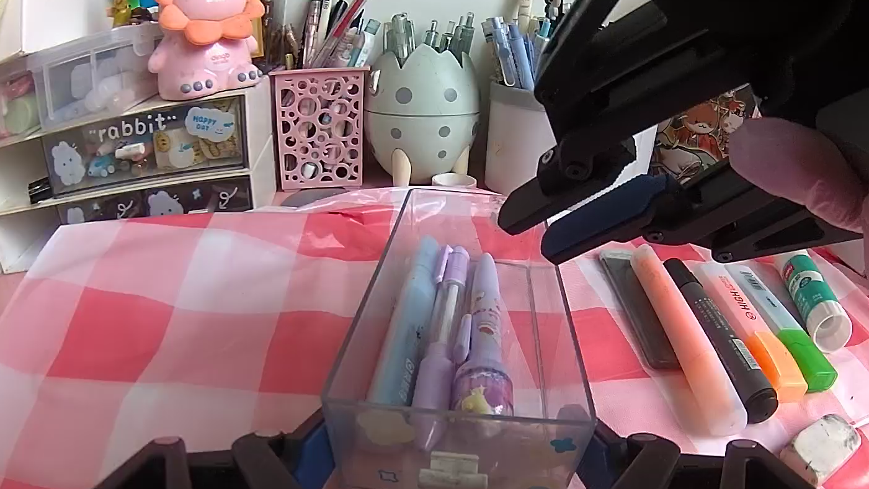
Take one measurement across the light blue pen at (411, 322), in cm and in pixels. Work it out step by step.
Actual span ≈ 1.5 cm
Edge pixels: (391, 316), (428, 327)
Span in pixels = sqrt((428 - 391)^2 + (327 - 316)^2) = 39 px
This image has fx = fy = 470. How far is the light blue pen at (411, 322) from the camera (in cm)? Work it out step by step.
Distance = focal length * actual span / span in pixels = 470 * 1.5 / 39 = 18.1 cm
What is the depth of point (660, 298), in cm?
22.2
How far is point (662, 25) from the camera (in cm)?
7.9
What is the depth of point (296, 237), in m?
0.249
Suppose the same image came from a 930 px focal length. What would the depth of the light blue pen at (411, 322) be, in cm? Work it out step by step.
Distance = focal length * actual span / span in pixels = 930 * 1.5 / 39 = 35.8 cm
